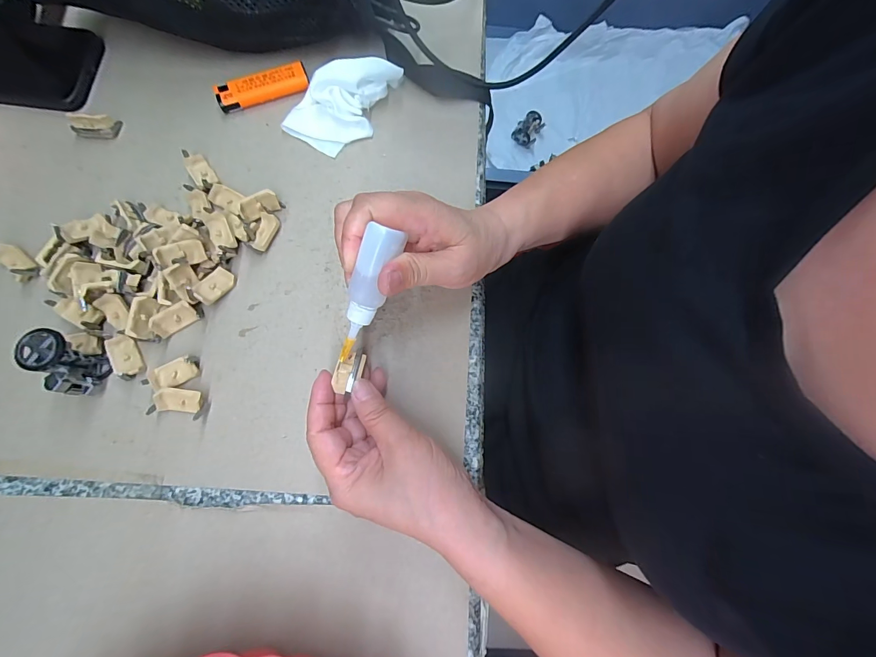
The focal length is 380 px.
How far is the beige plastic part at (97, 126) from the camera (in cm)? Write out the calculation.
Edge pixels: (69, 124), (122, 127)
True size ≈ 4.6 cm
Size in the image = √((122 − 69)² + (127 − 124)²) = 53 px
Distance from the camera = focal length × true size ÷ size in the image = 380 × 4.6 ÷ 53 = 33.0 cm
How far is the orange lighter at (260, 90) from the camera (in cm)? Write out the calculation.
Edge pixels: (216, 100), (307, 74)
True size ≈ 8.5 cm
Size in the image = √((307 − 216)² + (100 − 74)²) = 95 px
Distance from the camera = focal length × true size ÷ size in the image = 380 × 8.5 ÷ 95 = 34.0 cm
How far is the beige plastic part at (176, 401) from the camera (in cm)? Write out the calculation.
Edge pixels: (151, 400), (207, 404)
True size ≈ 4.1 cm
Size in the image = √((207 − 151)² + (404 − 400)²) = 56 px
Distance from the camera = focal length × true size ÷ size in the image = 380 × 4.1 ÷ 56 = 27.8 cm
